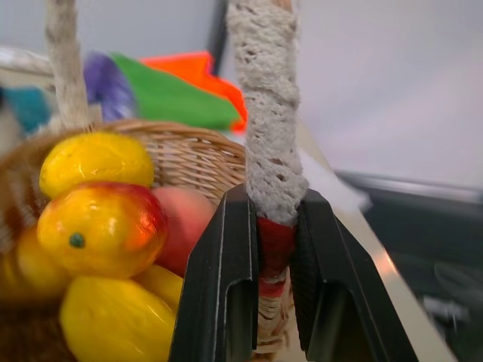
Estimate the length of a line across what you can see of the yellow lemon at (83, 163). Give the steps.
Real size ≈ 6.2 cm
Edges: (41, 169), (149, 155)
Size in pixels = √((149 − 41)² + (169 − 155)²) = 109 px
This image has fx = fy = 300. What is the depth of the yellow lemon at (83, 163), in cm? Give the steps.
Depth = focal length × real size / size in pixels = 300 × 6.2 / 109 = 17.1 cm
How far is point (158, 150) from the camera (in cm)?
24.4
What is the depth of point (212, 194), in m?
0.246
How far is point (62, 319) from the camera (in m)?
0.140
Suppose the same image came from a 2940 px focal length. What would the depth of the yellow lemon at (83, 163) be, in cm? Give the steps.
Depth = focal length × real size / size in pixels = 2940 × 6.2 / 109 = 167.2 cm
